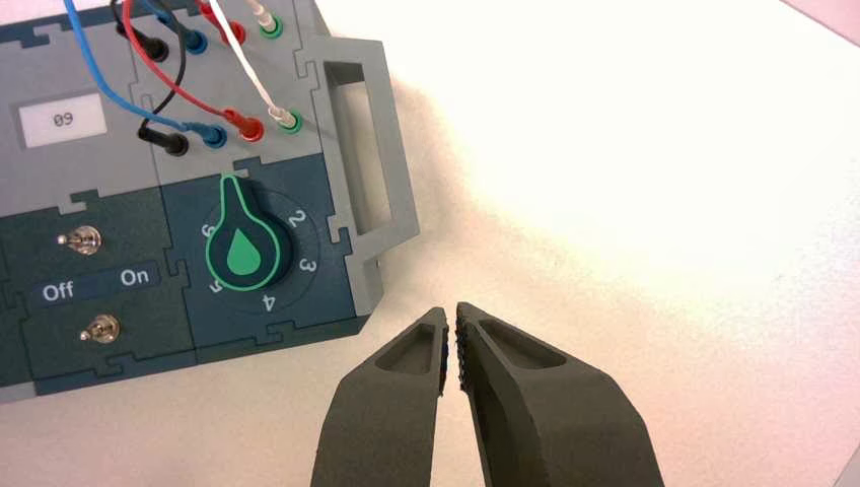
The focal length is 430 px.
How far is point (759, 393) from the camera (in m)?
0.348
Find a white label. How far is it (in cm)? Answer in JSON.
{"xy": [63, 120], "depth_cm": 25.3}
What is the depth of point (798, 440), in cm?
35.0
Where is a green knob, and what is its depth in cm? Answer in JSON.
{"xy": [243, 250], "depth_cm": 23.4}
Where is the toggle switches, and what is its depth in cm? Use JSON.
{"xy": [86, 240], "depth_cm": 25.3}
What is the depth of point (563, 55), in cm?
33.8
